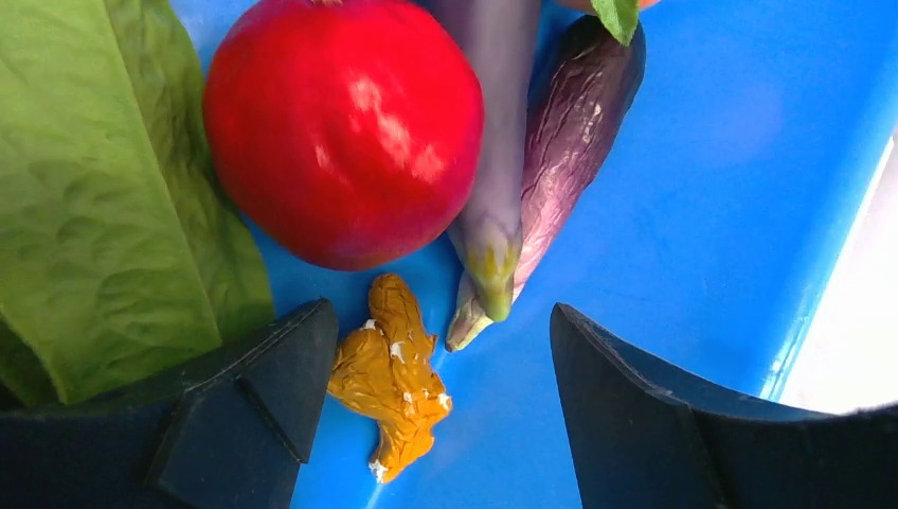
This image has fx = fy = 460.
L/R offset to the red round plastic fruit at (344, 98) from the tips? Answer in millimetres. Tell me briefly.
About 19 mm left.
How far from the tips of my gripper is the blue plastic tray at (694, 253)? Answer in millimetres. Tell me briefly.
Close to 101 mm.
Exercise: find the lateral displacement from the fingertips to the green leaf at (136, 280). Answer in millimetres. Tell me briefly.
Roughly 61 mm left.
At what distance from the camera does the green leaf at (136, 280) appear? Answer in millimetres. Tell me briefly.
I'd estimate 94 mm.
